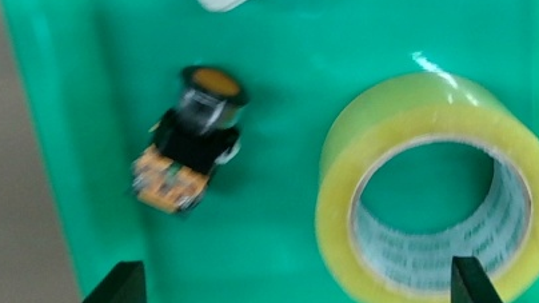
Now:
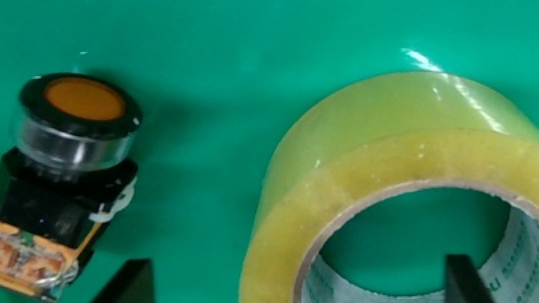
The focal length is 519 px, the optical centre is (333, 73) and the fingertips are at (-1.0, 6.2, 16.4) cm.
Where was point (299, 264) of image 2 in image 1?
[355, 189]
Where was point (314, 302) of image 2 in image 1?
[360, 224]
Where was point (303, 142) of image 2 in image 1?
[356, 113]
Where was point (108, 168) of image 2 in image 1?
[228, 128]
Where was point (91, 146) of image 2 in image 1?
[221, 110]
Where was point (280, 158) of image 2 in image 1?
[339, 125]
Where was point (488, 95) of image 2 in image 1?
[476, 87]
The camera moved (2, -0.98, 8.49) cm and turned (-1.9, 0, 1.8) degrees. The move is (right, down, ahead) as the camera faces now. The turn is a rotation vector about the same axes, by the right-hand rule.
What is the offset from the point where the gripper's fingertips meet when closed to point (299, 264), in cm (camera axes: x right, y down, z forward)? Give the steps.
Match in image 1: (355, 189)
Lens distortion: small
Without the rotation = (355, 189) rotated by (1.9, 0, -1.8) degrees = (358, 170)
Disparity in y = 170 - 264 = -94 px
Pixels from centre = 170 - 73 = 97 px
Depth = (focal length · move down - pixels from centre · move ahead) / disparity = (519 · (-0.98) - 97 · 8.49) / (-94) = (-508.62 - 823.53) / (-94) = -1332.15 / (-94) = 14.2 cm
Right of the camera = (x - centre x) · depth / focal length = (299 - 333) · 14.2 / 519 = -0.9 cm
Down from the camera = (y - centre y) · depth / focal length = (264 - 73) · 14.2 / 519 = 5.2 cm
Offset = (right, down, depth) - fingertips = (-0.9, 5.2, 14.2) - (-1.0, 6.2, 16.4) = (0.1, -1.0, -2.2) cm
Would closing now pinch that exact spot? maybe
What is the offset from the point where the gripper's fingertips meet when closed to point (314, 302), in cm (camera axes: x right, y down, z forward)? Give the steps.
Match in image 1: (360, 224)
Lens distortion: small
Without the rotation = (360, 224) rotated by (1.9, 0, -1.8) degrees = (364, 205)
Disparity in y = 205 - 302 = -97 px
Pixels from centre = 205 - 73 = 132 px
Depth = (focal length · move down - pixels from centre · move ahead) / disparity = (519 · (-0.98) - 132 · 8.49) / (-97) = (-508.62 - 1120.68) / (-97) = -1629.3 / (-97) = 16.8 cm
Right of the camera = (x - centre x) · depth / focal length = (314 - 333) · 16.8 / 519 = -0.6 cm
Down from the camera = (y - centre y) · depth / focal length = (302 - 73) · 16.8 / 519 = 7.4 cm
Offset = (right, down, depth) - fingertips = (-0.6, 7.4, 16.8) - (-1.0, 6.2, 16.4) = (0.4, 1.2, 0.4) cm
Would closing now pinch that exact spot? maybe
